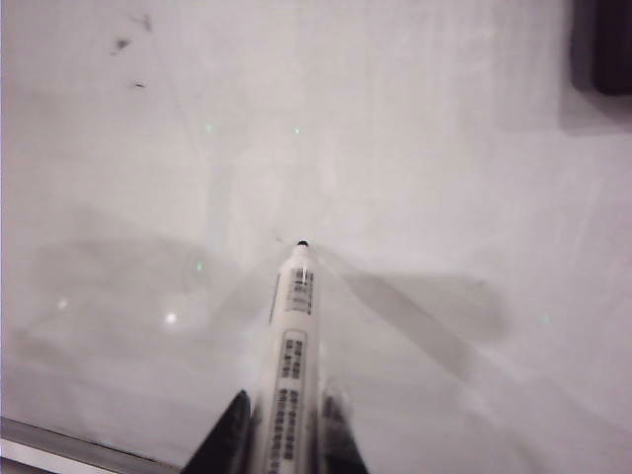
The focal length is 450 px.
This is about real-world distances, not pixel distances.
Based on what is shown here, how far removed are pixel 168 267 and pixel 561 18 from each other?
0.181m

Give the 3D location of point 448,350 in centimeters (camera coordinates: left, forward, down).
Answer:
(-5.2, 18.5, 4.7)

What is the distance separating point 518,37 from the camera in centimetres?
13.8

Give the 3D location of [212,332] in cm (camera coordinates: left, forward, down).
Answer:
(5.3, 21.9, 4.6)

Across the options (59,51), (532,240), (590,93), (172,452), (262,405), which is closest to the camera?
(262,405)

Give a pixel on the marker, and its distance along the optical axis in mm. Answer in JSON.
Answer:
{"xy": [288, 364], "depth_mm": 110}

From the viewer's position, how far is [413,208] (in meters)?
0.167

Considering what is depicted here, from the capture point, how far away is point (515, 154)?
15.1 centimetres

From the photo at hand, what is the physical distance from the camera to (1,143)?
0.700ft

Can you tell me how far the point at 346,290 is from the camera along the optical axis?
189 millimetres

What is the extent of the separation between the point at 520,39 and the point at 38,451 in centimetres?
35.0

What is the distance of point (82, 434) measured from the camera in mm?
280

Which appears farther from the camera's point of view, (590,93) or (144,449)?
(144,449)

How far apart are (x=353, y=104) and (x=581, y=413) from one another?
0.149 m

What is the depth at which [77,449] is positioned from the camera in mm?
282

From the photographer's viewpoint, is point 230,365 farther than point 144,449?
No

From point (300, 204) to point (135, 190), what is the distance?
0.254 feet

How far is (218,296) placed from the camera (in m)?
0.210
